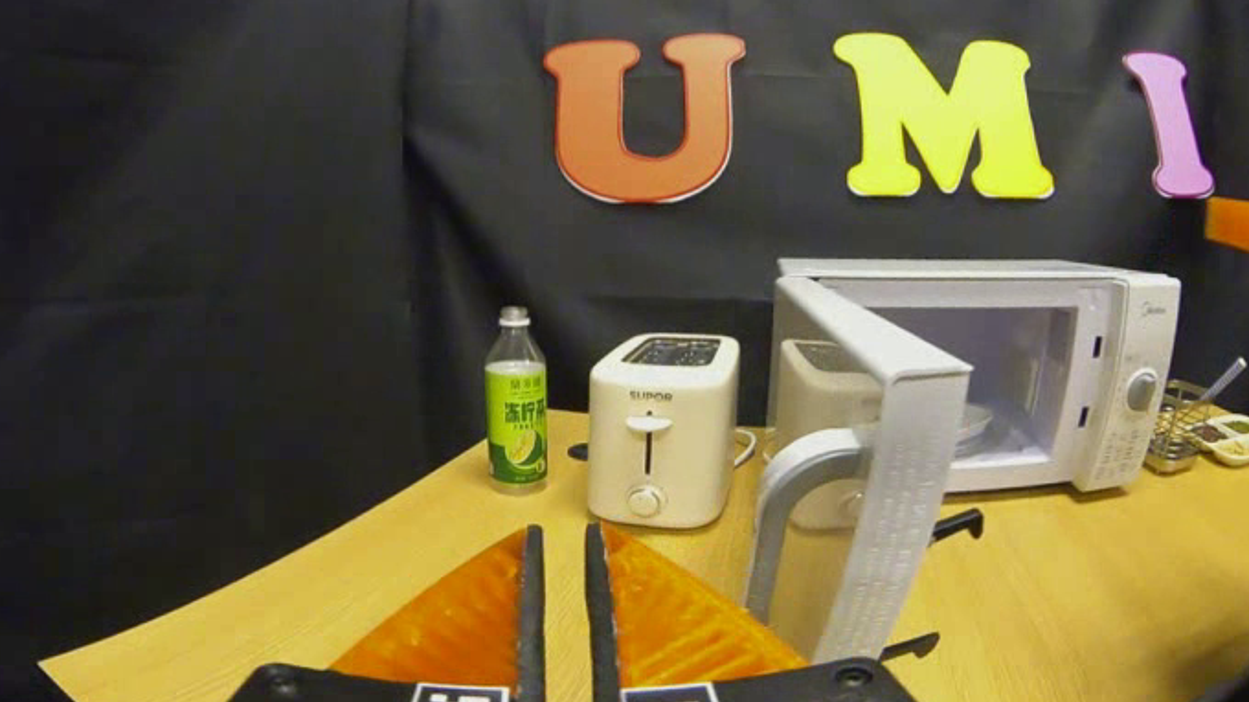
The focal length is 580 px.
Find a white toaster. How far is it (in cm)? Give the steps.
Pixel: (665, 375)
Edge pixels: (590, 429), (734, 433)
Size in the image = √((734 − 590)² + (433 − 429)²) = 144 px
Actual size ≈ 11.4 cm
Depth = focal length × actual size ÷ size in the image = 580 × 11.4 ÷ 144 = 45.9 cm
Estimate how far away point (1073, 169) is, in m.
0.634
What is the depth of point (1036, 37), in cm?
65.2
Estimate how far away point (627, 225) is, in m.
0.810
